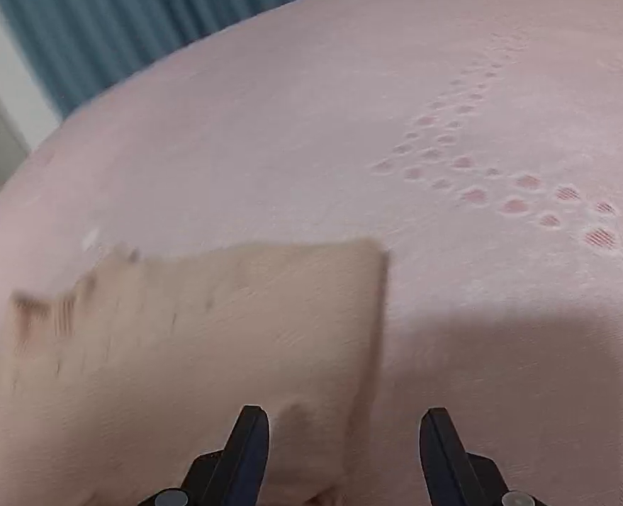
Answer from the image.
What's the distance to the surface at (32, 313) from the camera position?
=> 30.2 centimeters
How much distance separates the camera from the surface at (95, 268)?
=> 33.8 centimeters
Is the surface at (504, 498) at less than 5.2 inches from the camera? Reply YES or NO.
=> YES
